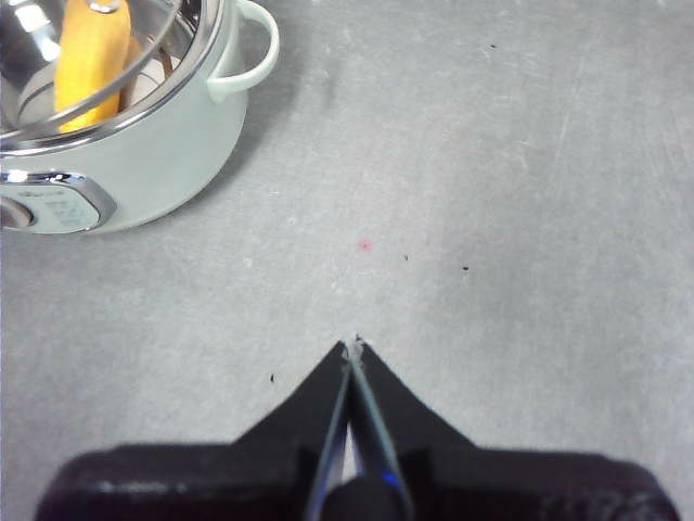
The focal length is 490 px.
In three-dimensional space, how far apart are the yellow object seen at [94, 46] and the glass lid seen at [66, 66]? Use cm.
2.5cm

